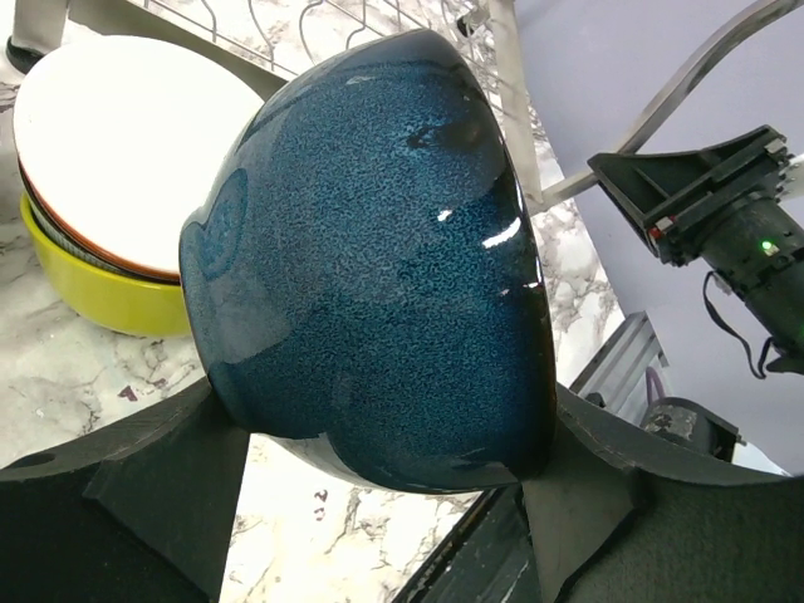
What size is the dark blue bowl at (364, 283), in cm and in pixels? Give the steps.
Actual size ≈ 9.0 cm
Edge pixels: (313, 69), (412, 490)
Apparent size = √((412 − 313)² + (490 − 69)²) = 432 px
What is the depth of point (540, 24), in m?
0.651
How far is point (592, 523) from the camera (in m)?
0.082
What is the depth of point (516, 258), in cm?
8.4
